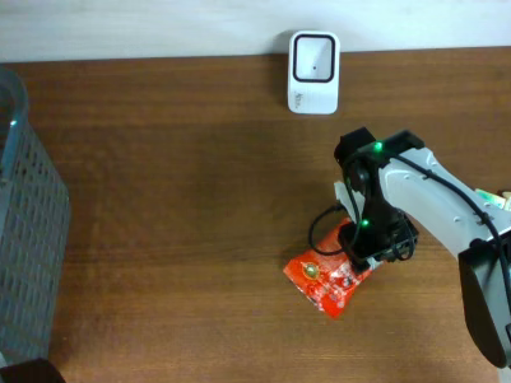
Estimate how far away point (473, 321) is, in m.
0.560
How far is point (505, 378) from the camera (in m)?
0.598
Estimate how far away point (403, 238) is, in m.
0.831
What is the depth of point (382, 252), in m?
0.816
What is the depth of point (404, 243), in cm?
82.6
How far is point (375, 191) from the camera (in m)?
0.705
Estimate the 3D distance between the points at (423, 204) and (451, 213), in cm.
4.6
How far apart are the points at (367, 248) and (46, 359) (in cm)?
44.8
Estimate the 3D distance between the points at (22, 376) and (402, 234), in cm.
53.6
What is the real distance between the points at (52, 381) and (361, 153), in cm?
40.4
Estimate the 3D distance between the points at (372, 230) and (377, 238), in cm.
1.5
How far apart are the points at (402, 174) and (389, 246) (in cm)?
20.0
